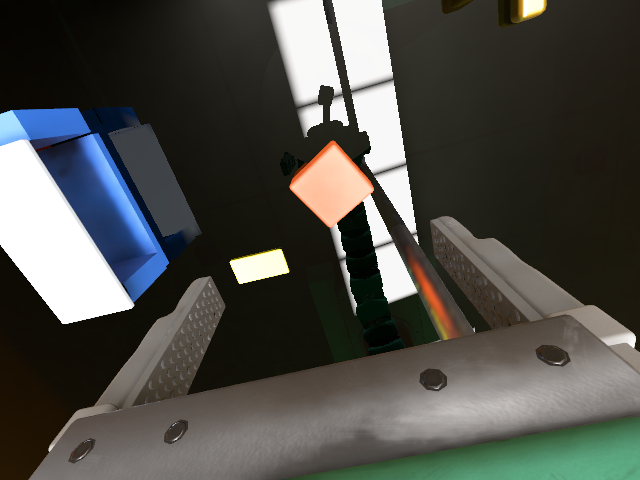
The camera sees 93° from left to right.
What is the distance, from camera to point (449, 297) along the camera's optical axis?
0.196 metres

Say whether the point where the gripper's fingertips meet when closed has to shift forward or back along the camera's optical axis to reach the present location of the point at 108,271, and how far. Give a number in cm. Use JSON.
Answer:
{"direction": "forward", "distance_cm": 9.3}

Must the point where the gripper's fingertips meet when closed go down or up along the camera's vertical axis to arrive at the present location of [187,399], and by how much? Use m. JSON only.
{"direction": "down", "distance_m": 0.022}

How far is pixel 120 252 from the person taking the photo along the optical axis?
31.8 cm

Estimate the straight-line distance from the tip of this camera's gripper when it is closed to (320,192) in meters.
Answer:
0.127

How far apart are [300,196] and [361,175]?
5.7cm

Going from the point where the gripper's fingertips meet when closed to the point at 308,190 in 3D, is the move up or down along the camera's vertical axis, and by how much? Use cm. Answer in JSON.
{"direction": "up", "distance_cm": 5.7}

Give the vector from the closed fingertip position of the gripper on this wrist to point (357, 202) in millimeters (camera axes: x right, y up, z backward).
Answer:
(33, 46, -118)

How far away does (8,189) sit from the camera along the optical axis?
21.6 cm

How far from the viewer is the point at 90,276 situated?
24.6 centimetres

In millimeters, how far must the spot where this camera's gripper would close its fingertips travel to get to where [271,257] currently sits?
180

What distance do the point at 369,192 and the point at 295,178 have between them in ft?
0.221

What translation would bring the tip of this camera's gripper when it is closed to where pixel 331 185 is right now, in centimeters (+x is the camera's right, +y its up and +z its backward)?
(0.9, 6.1, -11.2)

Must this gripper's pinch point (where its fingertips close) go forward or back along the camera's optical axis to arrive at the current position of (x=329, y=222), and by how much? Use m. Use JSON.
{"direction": "forward", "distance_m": 0.126}

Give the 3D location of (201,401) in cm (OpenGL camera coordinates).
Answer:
(-2.5, -3.4, -6.4)

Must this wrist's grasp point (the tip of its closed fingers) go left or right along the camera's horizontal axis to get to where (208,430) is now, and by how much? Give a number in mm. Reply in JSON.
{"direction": "left", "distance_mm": 22}

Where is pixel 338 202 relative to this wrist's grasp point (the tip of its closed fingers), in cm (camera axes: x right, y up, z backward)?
(1.6, 4.7, -11.8)

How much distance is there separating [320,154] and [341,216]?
0.190 feet

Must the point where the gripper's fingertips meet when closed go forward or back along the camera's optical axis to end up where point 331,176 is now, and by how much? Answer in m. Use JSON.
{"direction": "forward", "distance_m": 0.108}

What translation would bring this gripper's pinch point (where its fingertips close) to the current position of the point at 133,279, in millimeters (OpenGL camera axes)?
(-171, -23, -123)
